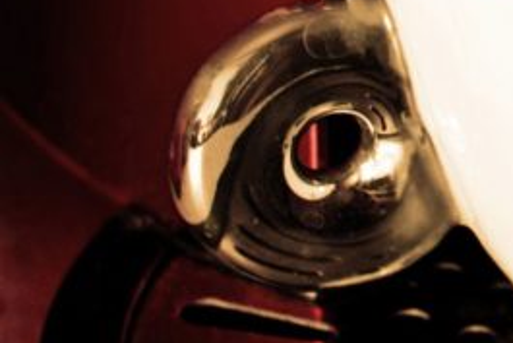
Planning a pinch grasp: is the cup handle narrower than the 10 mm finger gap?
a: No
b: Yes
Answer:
a
